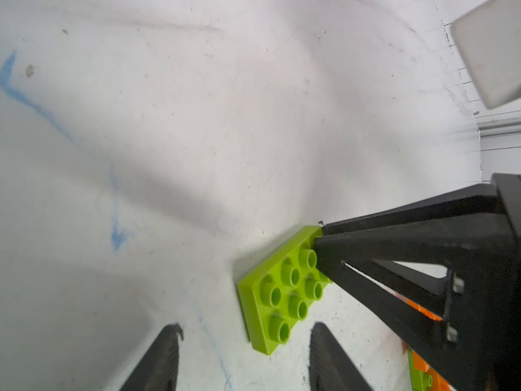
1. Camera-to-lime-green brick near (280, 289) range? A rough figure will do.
Depth: 13 cm.
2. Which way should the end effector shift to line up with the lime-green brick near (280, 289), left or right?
I'm going with right.
